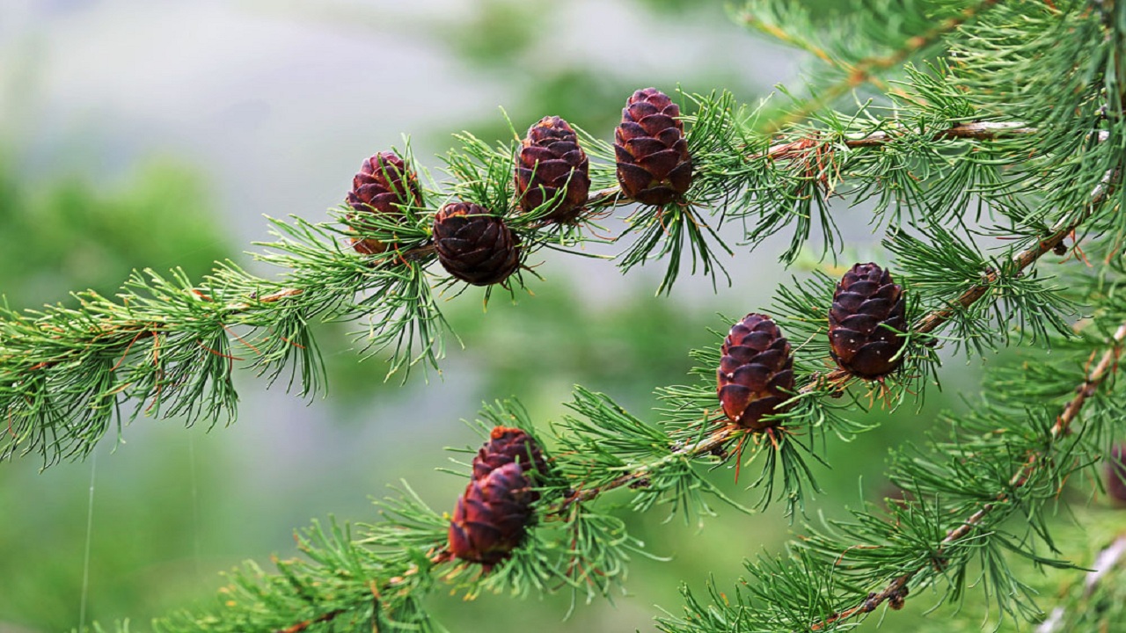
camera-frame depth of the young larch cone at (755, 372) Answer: Roughly 30.5 centimetres
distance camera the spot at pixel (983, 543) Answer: Roughly 32.4 centimetres
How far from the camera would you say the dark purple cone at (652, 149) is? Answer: Roughly 31.8 centimetres
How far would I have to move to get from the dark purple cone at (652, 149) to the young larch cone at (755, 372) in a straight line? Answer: Roughly 5.9 centimetres
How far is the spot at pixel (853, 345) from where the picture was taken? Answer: Roughly 31.3 centimetres
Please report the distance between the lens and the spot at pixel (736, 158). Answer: Roughly 33.2 centimetres
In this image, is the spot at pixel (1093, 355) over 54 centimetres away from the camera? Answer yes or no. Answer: No
